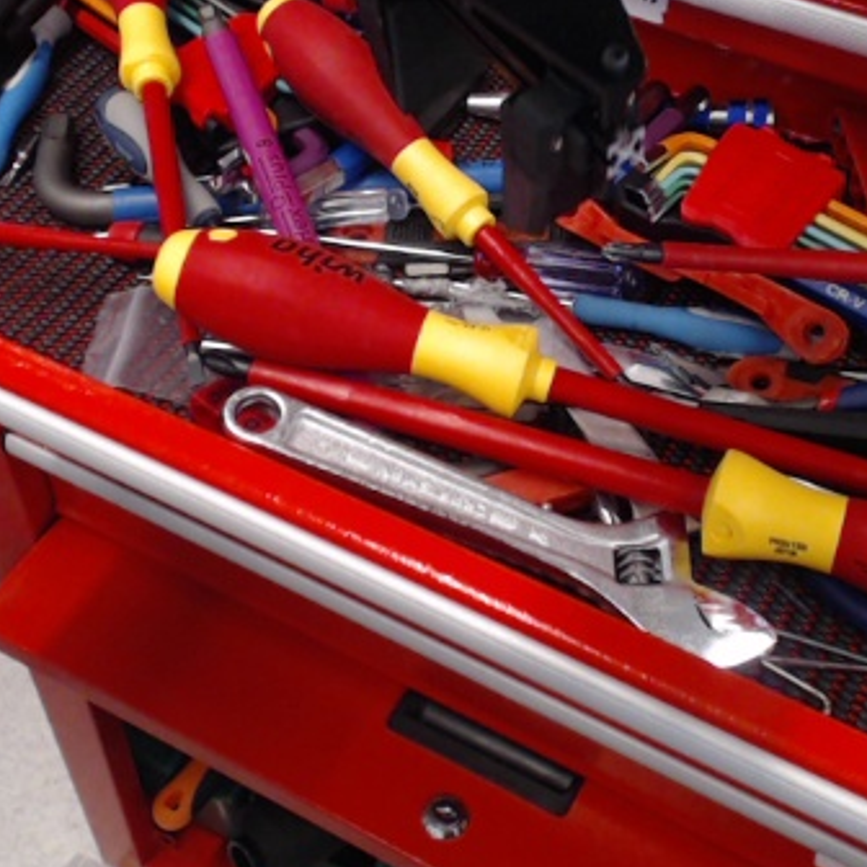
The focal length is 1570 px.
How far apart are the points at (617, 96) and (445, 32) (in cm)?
8.7
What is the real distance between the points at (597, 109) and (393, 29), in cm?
7.6
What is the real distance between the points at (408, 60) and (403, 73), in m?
0.004
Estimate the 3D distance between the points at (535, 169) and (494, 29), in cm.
3.3
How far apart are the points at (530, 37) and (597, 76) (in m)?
0.018
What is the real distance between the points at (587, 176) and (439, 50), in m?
0.058
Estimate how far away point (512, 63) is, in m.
0.339
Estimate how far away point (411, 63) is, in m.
0.389
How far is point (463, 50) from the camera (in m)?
0.398
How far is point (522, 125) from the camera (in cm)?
32.6
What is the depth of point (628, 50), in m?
0.311
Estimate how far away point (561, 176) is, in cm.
33.6
